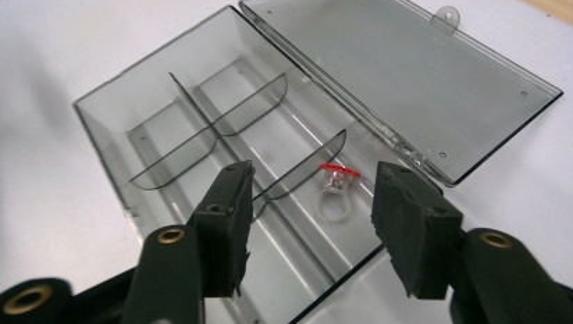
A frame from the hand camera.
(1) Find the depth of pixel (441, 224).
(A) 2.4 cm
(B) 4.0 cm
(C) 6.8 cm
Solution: (C) 6.8 cm
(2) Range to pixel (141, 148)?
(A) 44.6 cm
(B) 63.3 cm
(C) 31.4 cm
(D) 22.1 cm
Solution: (D) 22.1 cm
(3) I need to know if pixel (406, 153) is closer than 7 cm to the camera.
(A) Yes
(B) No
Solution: (B) No
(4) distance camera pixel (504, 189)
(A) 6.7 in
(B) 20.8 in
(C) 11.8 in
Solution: (A) 6.7 in
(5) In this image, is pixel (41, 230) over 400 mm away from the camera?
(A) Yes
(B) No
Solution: (B) No
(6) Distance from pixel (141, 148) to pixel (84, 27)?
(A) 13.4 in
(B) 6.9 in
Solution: (B) 6.9 in
